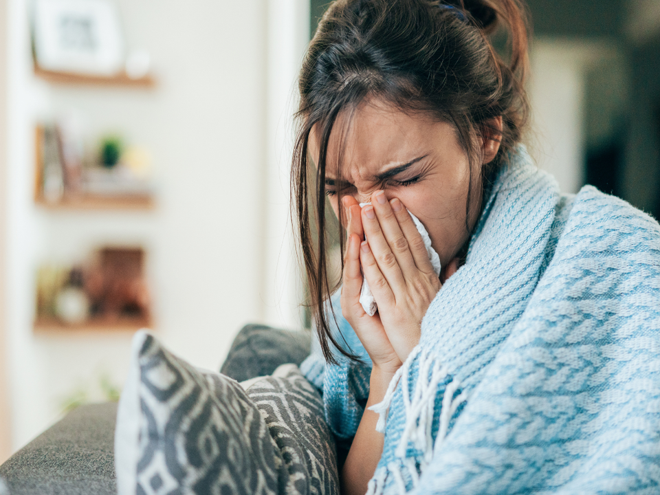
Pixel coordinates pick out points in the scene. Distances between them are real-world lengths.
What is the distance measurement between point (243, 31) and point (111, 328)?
4.82ft

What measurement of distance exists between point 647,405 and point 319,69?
0.62 meters

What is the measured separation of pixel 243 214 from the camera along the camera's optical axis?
236cm

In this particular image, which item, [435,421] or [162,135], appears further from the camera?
[162,135]

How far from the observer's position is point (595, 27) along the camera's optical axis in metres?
1.97

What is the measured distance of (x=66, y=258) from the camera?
7.52 feet

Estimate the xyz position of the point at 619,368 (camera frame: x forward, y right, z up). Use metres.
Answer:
(0.55, 0.32, -0.13)

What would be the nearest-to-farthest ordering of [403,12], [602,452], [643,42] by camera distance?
[602,452], [403,12], [643,42]

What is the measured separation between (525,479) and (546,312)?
174 millimetres

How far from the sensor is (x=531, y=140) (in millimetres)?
1063

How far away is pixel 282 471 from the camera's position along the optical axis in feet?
1.81

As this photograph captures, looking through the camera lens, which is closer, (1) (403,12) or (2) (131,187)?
(1) (403,12)

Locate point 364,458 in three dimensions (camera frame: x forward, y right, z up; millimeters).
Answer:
(727, 50, -308)

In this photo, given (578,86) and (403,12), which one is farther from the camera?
(578,86)

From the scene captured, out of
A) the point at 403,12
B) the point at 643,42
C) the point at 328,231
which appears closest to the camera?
the point at 403,12

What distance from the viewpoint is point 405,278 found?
755 mm

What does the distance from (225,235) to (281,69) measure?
80 centimetres

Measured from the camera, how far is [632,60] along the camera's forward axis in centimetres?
195

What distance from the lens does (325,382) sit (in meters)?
0.83

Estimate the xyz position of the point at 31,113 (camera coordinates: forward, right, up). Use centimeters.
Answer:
(205, -122, 55)

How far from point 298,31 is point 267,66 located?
10.4 inches

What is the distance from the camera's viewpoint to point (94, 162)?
2.27 meters

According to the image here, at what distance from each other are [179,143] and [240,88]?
380mm
